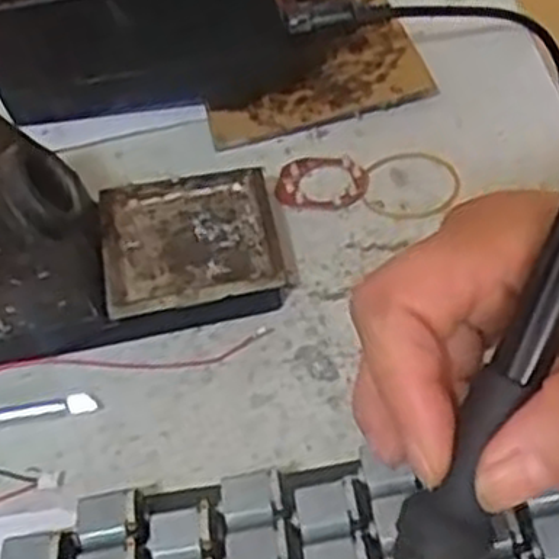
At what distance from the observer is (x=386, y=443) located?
27.5 cm

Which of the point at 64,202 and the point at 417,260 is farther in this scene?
the point at 64,202

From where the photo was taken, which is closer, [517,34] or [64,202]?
[64,202]

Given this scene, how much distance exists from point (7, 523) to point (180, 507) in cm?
6.1

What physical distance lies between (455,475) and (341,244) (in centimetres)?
18.5

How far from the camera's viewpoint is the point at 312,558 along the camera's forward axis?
297mm

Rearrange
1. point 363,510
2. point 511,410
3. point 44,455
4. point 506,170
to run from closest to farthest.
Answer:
point 511,410 < point 363,510 < point 44,455 < point 506,170

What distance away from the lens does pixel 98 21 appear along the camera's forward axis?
1.404ft

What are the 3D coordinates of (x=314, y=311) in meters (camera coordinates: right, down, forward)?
(0.014, 0.012, 0.380)

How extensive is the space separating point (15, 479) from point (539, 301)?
0.664 ft

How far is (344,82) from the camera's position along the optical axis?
466mm

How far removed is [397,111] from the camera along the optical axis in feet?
1.486

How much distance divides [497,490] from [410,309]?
0.045m

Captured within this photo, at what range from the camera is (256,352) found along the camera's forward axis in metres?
0.371

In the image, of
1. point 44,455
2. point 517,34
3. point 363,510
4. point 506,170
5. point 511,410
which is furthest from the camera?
point 517,34

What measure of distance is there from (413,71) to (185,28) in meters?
0.109

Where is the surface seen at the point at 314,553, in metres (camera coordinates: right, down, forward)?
(0.011, 0.083, 0.298)

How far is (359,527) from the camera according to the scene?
302 mm

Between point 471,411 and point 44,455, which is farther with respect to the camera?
point 44,455

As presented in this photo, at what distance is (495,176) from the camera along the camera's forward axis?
42.0 cm

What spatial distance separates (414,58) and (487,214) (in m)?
0.246

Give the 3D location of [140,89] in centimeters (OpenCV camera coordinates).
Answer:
(-6.5, -8.9, 45.9)

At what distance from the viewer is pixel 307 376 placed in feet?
1.180
